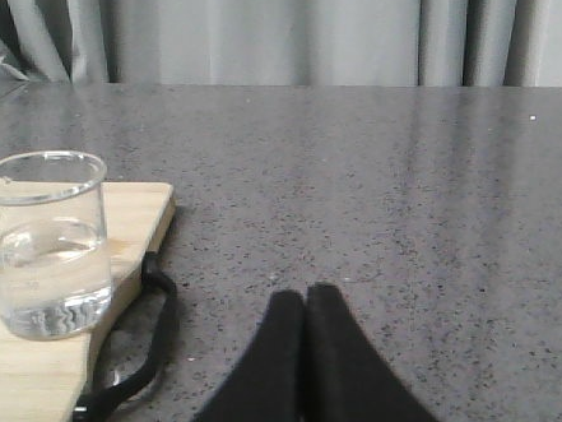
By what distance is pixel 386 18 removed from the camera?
65.8 cm

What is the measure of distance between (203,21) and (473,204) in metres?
0.40

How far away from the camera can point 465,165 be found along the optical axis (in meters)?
0.47

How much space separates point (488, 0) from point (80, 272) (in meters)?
0.56

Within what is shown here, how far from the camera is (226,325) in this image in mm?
290

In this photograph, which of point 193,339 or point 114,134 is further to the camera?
point 114,134

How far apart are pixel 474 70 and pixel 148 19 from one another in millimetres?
375

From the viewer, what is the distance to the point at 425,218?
389 millimetres

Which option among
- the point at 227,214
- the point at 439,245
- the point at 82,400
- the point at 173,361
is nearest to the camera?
the point at 82,400

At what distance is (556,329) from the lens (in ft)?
0.94

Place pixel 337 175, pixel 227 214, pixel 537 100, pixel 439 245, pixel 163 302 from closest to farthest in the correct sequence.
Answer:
1. pixel 163 302
2. pixel 439 245
3. pixel 227 214
4. pixel 337 175
5. pixel 537 100

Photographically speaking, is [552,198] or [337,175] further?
[337,175]

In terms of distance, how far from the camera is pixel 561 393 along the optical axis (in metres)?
0.25

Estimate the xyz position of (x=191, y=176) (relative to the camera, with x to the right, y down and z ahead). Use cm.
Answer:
(-6.4, -2.5, 45.3)

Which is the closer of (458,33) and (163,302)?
(163,302)

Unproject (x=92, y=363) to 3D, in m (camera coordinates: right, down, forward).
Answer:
(-0.073, 0.059, 0.251)

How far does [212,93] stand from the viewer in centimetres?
66.1

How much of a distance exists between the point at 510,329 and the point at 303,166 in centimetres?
22.3

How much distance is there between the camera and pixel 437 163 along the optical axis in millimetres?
477

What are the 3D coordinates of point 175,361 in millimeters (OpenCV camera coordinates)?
(-44, 62, 269)

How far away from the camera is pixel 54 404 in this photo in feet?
0.72

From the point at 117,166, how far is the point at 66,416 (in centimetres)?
27.9

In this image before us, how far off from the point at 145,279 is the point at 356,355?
0.764ft
